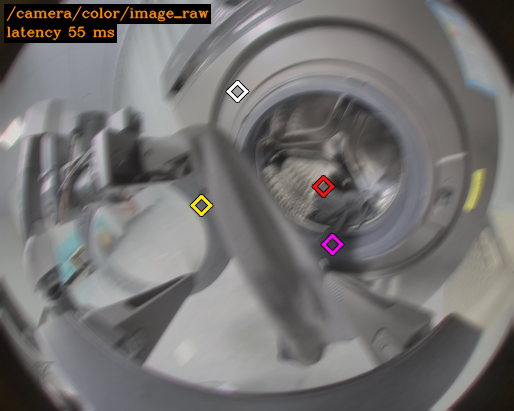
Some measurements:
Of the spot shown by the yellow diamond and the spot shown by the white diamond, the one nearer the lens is the spot shown by the white diamond.
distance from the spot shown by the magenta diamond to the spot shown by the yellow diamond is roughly 0.309 m
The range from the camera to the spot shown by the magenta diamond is 0.287 m.
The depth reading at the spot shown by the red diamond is 0.323 m.
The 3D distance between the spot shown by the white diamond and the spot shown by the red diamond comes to 0.276 m.
